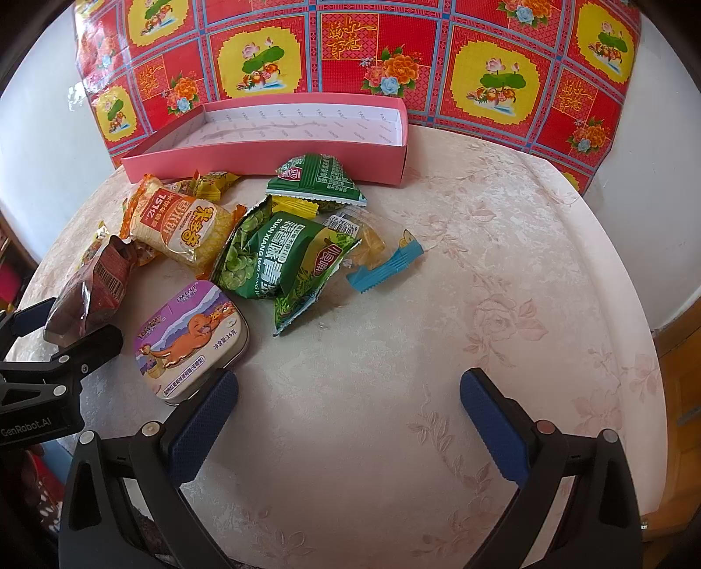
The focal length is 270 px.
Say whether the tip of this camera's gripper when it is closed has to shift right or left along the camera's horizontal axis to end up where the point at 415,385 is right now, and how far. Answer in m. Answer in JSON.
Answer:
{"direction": "right", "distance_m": 0.027}

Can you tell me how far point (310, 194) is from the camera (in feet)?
0.461

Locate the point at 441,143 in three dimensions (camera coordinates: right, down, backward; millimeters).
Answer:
(98, -163, -248)

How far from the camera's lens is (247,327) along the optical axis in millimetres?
116

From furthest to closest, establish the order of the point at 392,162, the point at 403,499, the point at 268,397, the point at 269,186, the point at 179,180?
the point at 179,180, the point at 392,162, the point at 269,186, the point at 268,397, the point at 403,499

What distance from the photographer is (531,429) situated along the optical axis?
61mm

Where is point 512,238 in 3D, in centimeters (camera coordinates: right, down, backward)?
(11.4, -3.9, -16.4)

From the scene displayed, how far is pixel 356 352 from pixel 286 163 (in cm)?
13.7

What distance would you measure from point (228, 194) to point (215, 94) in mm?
222

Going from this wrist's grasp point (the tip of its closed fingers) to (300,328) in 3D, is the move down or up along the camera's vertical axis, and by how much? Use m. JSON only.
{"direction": "up", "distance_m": 0.020}

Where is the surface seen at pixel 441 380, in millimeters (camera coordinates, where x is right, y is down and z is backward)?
(40, 39, -112)

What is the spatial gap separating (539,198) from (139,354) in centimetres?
31.3

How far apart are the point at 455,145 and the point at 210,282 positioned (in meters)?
0.273

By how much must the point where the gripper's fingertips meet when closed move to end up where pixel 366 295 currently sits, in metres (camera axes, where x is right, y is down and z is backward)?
(0.006, -0.036, -0.008)

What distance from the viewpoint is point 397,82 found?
24.3 cm

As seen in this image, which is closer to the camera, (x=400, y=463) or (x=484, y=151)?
(x=400, y=463)

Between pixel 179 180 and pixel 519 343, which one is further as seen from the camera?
pixel 179 180

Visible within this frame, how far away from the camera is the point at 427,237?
16.2 centimetres

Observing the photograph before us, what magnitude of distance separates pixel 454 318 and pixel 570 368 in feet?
0.260

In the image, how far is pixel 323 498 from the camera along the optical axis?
0.083m

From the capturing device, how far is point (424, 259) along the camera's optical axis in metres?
0.152

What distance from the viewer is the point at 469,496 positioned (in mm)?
81

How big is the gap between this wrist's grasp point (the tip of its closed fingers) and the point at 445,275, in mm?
72

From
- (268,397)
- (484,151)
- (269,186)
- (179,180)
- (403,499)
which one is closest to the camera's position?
(403,499)

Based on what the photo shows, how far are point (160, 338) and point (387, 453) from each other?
0.113 meters

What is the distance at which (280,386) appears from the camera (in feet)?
0.359

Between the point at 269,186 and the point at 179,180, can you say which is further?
the point at 179,180
